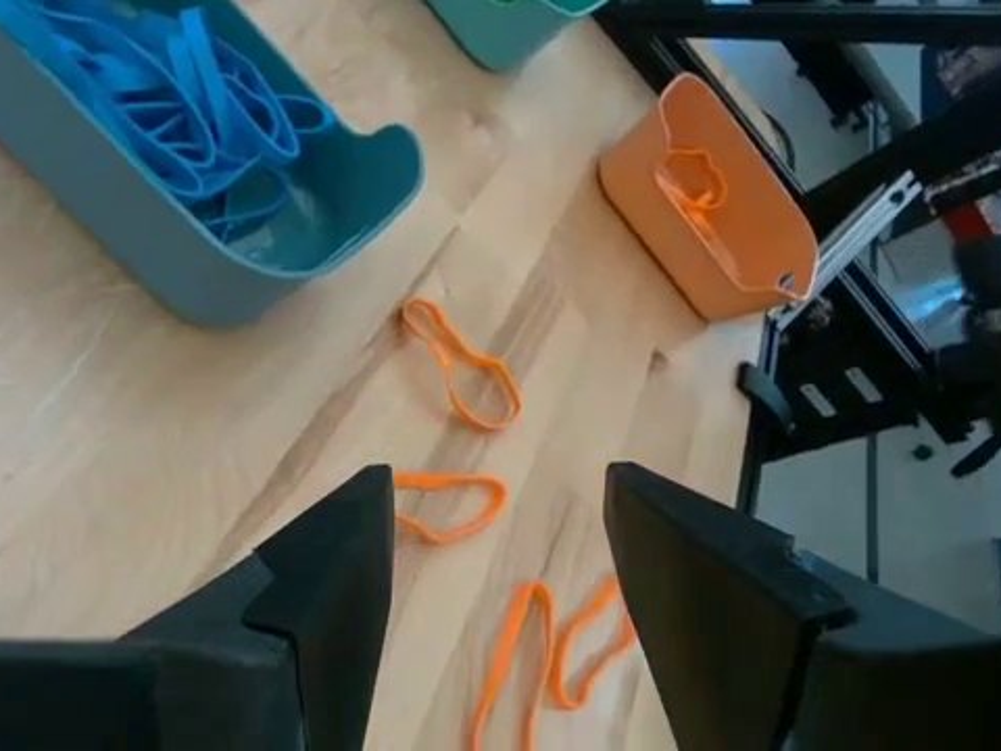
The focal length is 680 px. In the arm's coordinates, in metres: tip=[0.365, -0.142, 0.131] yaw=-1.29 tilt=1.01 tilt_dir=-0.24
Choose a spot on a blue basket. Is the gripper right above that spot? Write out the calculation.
Blue basket: pixel (186, 155)
Where the gripper would land: (190, 607)
Gap right in the picture ≈ -0.035 m
Gap up in the picture ≈ 0.144 m
Picture right, in the arm's axes = (cos(yaw), sin(yaw)) = (cos(-1.29), sin(-1.29)) = (0.277, -0.961)
Picture up, in the arm's axes = (-sin(yaw), cos(yaw)) = (0.961, 0.277)
Move = gap right × picture right + gap up × picture up = -0.035 × (0.277, -0.961) + 0.144 × (0.961, 0.277) = (0.129, 0.074) m
Goal = tip + move = (0.365, -0.142) + (0.129, 0.074) = (0.494, -0.068) m
Length of the move = √(0.129² + 0.074²) = 0.149 m
Lined up (within 0.02 m)? 0.149 ≥ 0.02, so no
